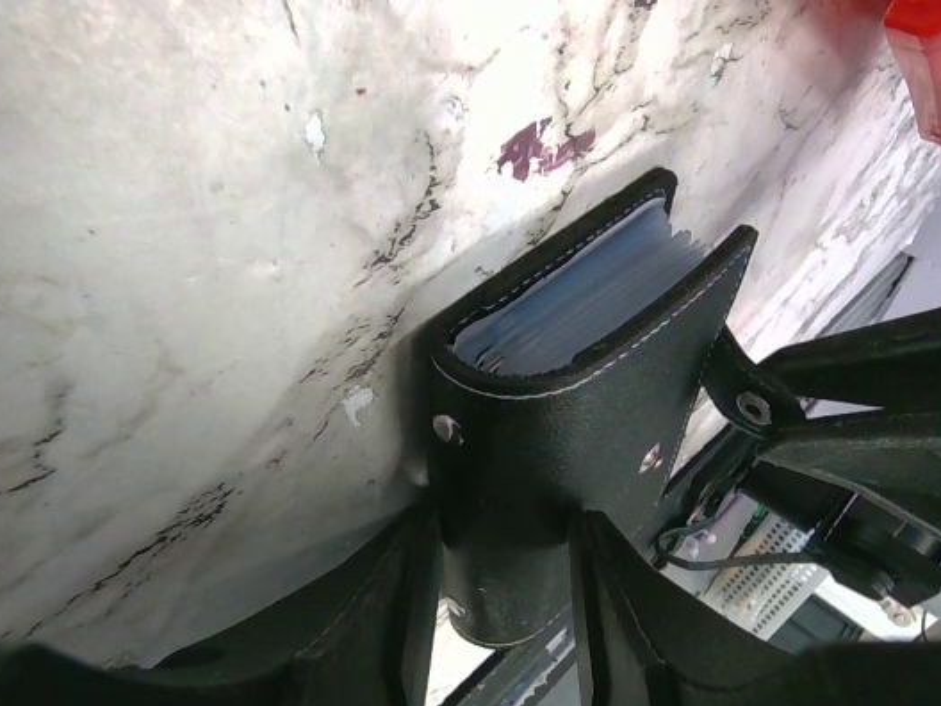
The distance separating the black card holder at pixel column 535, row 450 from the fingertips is 33mm.
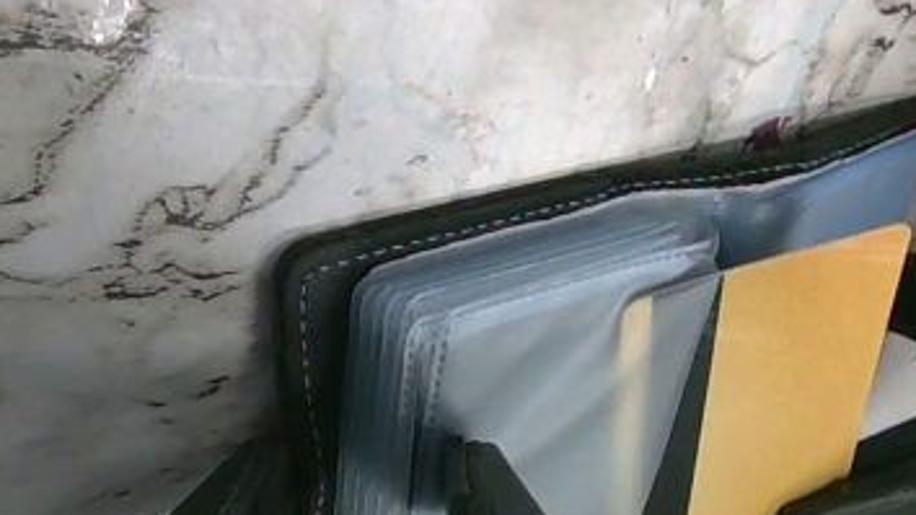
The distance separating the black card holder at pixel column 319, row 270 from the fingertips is 32mm.
